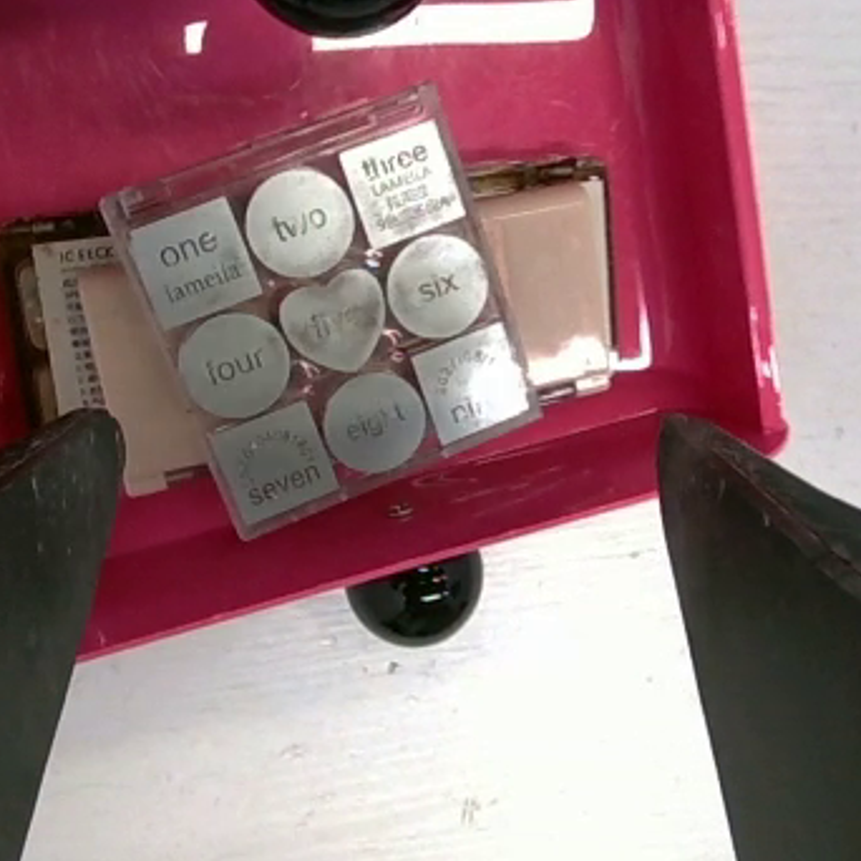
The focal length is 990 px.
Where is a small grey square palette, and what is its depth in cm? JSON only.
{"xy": [318, 313], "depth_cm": 18.5}
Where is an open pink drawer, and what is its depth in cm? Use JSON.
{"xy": [691, 142], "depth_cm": 21.5}
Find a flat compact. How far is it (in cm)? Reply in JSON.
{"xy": [66, 343], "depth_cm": 19.7}
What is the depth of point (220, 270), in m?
0.18
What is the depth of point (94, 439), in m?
0.14
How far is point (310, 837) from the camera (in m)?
0.24
